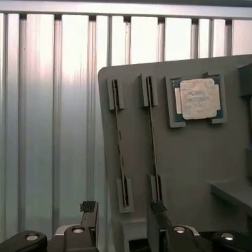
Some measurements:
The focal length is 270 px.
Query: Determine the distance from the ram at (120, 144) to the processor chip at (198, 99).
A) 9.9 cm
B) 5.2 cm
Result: A
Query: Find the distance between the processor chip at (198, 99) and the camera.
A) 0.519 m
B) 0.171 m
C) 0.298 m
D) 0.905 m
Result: C
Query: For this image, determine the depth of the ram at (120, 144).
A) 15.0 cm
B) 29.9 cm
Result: B
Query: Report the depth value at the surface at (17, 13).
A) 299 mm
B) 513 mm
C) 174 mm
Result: A
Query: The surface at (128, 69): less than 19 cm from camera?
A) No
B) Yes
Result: A
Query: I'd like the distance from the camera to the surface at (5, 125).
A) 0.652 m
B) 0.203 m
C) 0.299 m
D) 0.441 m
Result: C
